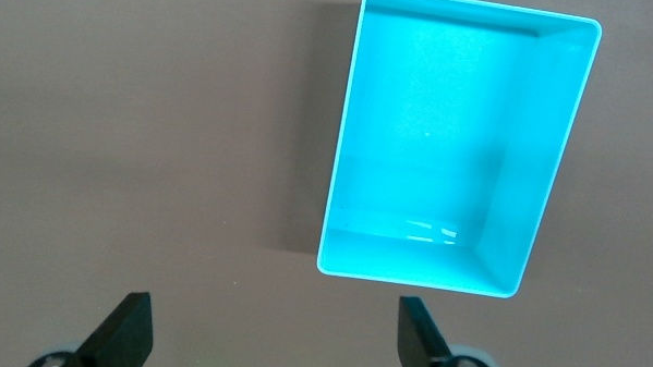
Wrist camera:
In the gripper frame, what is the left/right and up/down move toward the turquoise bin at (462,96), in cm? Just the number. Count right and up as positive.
(+21.2, +8.7)
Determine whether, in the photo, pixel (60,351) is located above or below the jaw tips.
below
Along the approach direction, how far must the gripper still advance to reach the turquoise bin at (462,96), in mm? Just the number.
381
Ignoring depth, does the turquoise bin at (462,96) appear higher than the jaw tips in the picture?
yes
